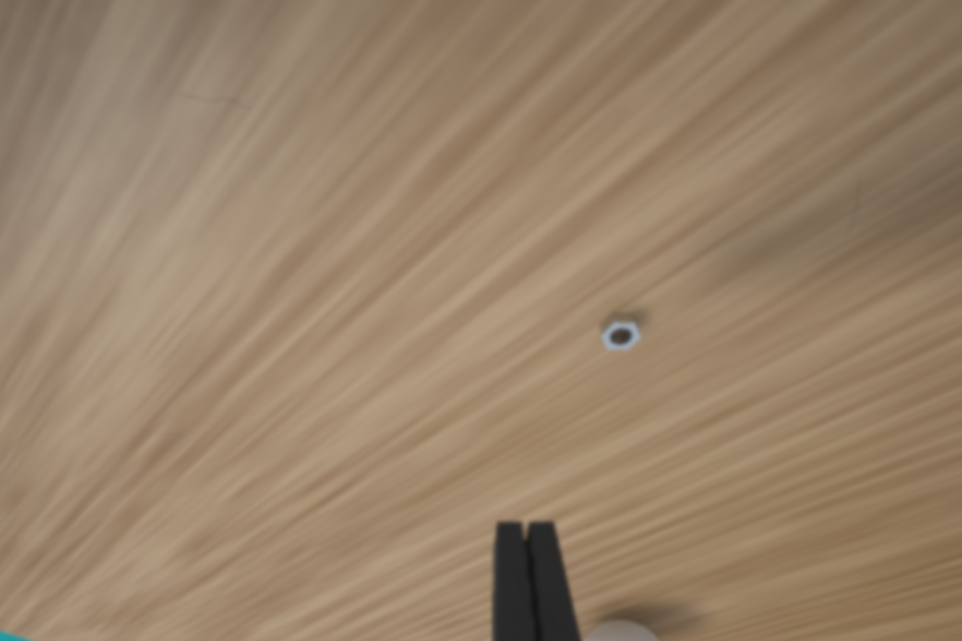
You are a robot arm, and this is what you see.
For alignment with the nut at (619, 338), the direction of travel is right.
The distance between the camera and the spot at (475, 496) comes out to 24 cm.
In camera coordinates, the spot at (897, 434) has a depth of 20 cm.
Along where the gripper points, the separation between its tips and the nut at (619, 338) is 7 cm.
